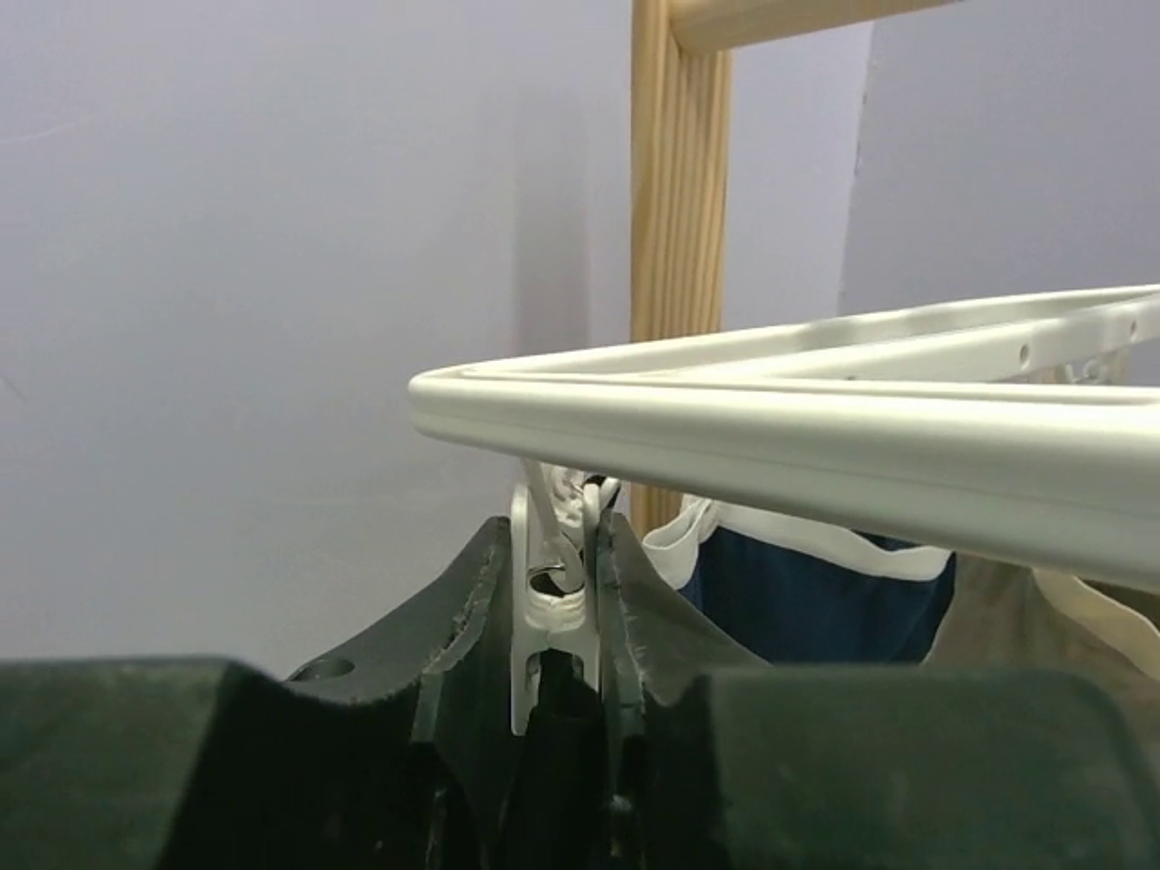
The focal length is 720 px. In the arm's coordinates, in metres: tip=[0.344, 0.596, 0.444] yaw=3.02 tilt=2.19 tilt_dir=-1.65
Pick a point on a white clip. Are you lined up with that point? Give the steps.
White clip: at (544, 617)
Spot straight below the gripper: (558, 532)
Gap right in the picture ≈ -0.002 m
Gap up in the picture ≈ -0.011 m
Picture right, in the arm's axes = (cos(yaw), sin(yaw)) = (cos(3.02), sin(3.02)) = (-0.993, 0.121)
Picture up, in the arm's axes = (-sin(yaw), cos(yaw)) = (-0.121, -0.993)
Move = gap right × picture right + gap up × picture up = -0.002 × (-0.993, 0.121) + (-0.011) × (-0.121, -0.993) = (0.003, 0.011) m
Goal = tip + move = (0.344, 0.596) + (0.003, 0.011) = (0.347, 0.607) m
Distance to move = √(0.003² + 0.011²) = 0.011 m
Lined up (within 0.02 m)? 0.011 < 0.02, so yes
